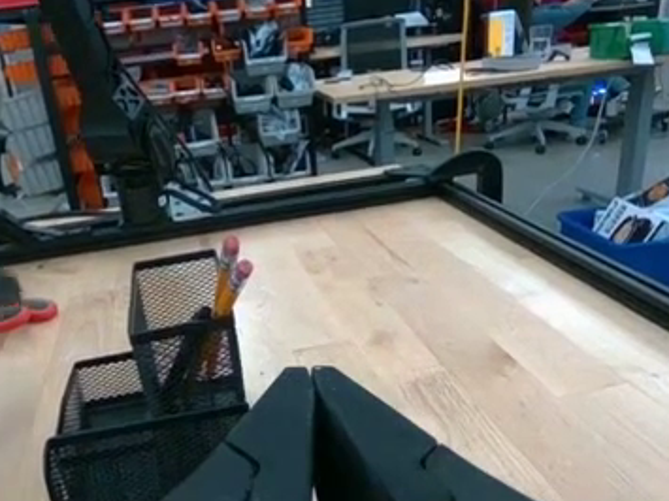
Input: Is the gap between the camera and the point at (472, 236) smaller than 20 inches? Reply YES or NO.
Output: NO.
Input: Estimate the distance from the camera to the point at (146, 38). Tell me briefly.
Output: Somewhere near 84.6 inches.
Input: The point at (270, 189) and the point at (264, 83): which one is nearer to the camera? Answer in a sentence.
Output: It looks like the point at (270, 189) is nearer.
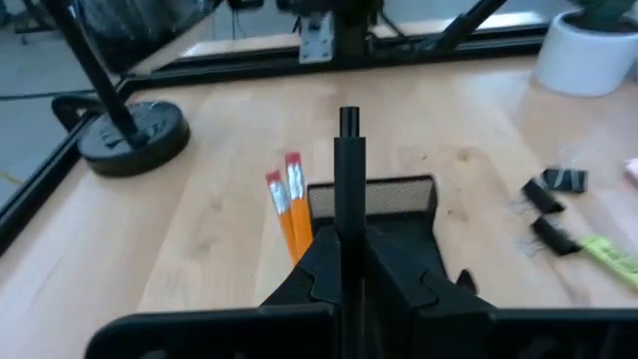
Input: Is the gap between the camera and the point at (433, 333) smaller than 4.9 inches? Reply YES or NO.
Output: YES.
Input: Estimate the distance from the camera to the point at (271, 268). Tell me briefly.
Output: Somewhere near 10.7 inches.
Input: The point at (163, 235) and the point at (420, 277): which one is nearer to the camera? Answer in a sentence.
Output: It looks like the point at (420, 277) is nearer.
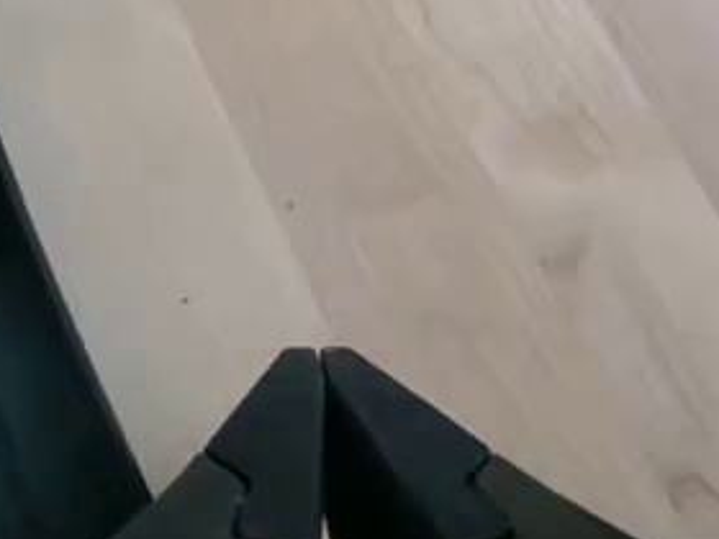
Input: Is the gap between the camera and the point at (412, 124) smaller than 9 inches? Reply YES or NO.
Output: YES.
Input: Estimate the distance from the camera to the point at (19, 347). Tell me briefly.
Output: Somewhere near 5.5 inches.
Input: The point at (422, 458) and the point at (681, 85): which one is nearer to the camera? Answer in a sentence.
Output: It looks like the point at (422, 458) is nearer.
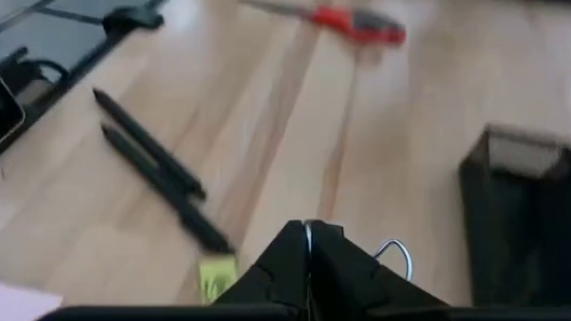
Input: Is the gap between the camera and the point at (448, 199) smaller than 6 inches? Reply YES or NO.
Output: NO.
Input: Estimate the distance from the camera to the point at (451, 233). Tell me briefly.
Output: Somewhere near 8.8 inches.
Input: The point at (516, 159) and the point at (269, 241): which one is nearer to the camera? Answer in a sentence.
Output: It looks like the point at (269, 241) is nearer.
